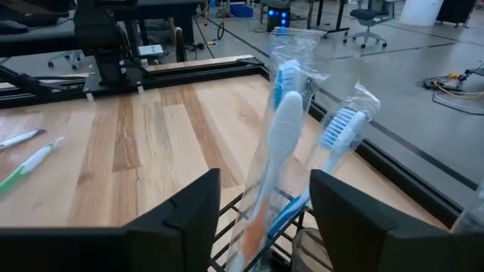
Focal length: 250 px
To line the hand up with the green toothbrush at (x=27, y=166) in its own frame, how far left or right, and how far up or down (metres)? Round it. It's 0.31 m to the left and 0.11 m down in the gripper's frame.
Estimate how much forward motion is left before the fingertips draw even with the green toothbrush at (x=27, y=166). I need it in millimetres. The green toothbrush at (x=27, y=166) is 211 mm ahead.
